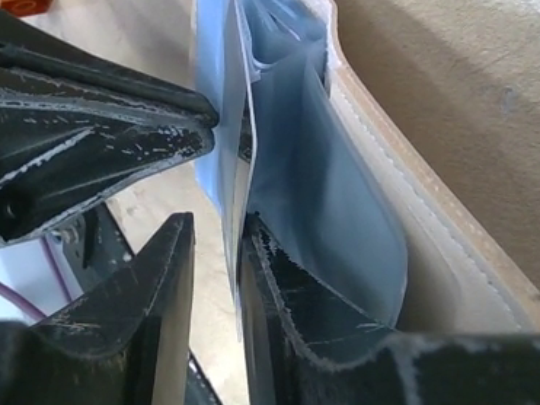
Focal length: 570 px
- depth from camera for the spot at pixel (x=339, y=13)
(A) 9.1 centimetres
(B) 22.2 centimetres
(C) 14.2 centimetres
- (C) 14.2 centimetres
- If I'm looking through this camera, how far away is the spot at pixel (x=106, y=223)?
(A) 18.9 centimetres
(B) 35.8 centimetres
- (B) 35.8 centimetres
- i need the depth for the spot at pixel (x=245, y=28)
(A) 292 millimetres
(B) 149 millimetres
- (B) 149 millimetres
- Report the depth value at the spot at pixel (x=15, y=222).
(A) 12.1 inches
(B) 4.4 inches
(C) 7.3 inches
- (C) 7.3 inches
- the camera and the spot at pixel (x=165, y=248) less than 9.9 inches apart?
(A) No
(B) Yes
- (B) Yes
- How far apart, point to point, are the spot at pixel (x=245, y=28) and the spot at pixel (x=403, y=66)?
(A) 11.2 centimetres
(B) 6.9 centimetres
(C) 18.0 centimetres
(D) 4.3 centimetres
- (D) 4.3 centimetres
